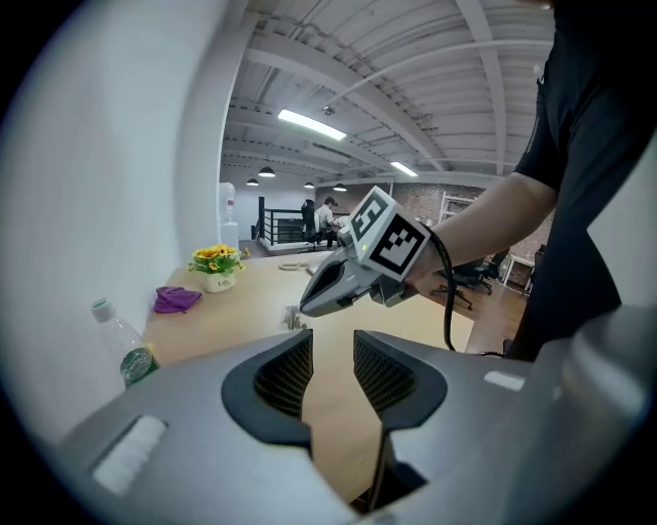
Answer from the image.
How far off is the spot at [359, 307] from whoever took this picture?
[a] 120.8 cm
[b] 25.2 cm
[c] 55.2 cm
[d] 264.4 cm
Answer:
[c] 55.2 cm
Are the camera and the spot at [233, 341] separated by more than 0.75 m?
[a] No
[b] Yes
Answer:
[a] No
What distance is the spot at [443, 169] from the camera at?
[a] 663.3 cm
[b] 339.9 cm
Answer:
[b] 339.9 cm
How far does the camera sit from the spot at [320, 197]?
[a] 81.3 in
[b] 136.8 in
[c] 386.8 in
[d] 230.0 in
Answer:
[d] 230.0 in
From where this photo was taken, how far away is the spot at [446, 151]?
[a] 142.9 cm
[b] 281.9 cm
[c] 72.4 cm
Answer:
[b] 281.9 cm
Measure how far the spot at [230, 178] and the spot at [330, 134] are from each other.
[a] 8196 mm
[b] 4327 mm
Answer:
[b] 4327 mm
